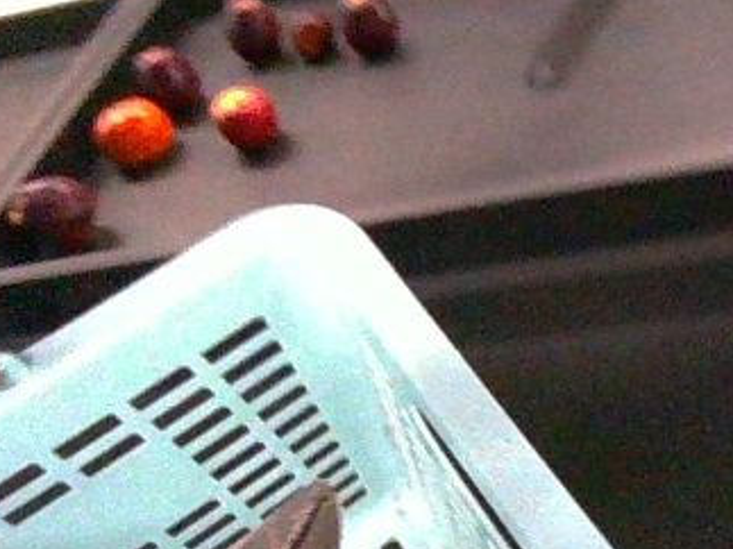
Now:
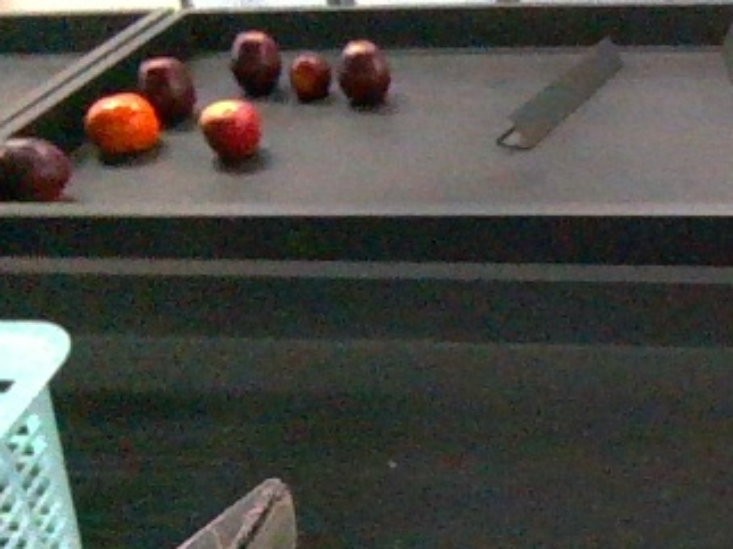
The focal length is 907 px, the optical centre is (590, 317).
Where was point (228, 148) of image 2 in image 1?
[248, 143]
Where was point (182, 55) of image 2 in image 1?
[176, 33]
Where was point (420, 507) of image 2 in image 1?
out of view
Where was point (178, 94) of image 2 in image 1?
[182, 83]
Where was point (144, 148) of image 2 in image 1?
[161, 154]
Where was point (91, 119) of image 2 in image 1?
[103, 135]
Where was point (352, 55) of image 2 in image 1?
[352, 8]
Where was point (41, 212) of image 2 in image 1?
[80, 265]
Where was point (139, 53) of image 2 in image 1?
[133, 45]
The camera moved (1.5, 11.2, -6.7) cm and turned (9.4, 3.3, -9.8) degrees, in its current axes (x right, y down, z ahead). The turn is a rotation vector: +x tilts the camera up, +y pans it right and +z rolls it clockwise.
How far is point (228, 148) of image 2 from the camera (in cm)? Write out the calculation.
In image 1: (248, 143)
Lens distortion: small
Without the rotation = (248, 143) rotated by (-9.4, -3.3, 9.8) degrees = (218, 231)
Disparity in y = 231 - 148 = 83 px
Pixels from centre = 231 - 317 = -86 px
Depth = (focal length * move down - pixels from centre * move ahead) / disparity = (907 * 11.2 - (-86) * (-6.7)) / 83 = (10158.4 - 576.2) / 83 = 9582.2 / 83 = 115.4 cm
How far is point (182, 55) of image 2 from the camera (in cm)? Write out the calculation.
In image 1: (176, 33)
Lens distortion: small
Without the rotation = (176, 33) rotated by (-9.4, -3.3, 9.8) degrees = (172, 115)
Disparity in y = 115 - 55 = 60 px
Pixels from centre = 115 - 317 = -202 px
Depth = (focal length * move down - pixels from centre * move ahead) / disparity = (907 * 11.2 - (-202) * (-6.7)) / 60 = (10158.4 - 1353.4) / 60 = 8805 / 60 = 146.8 cm
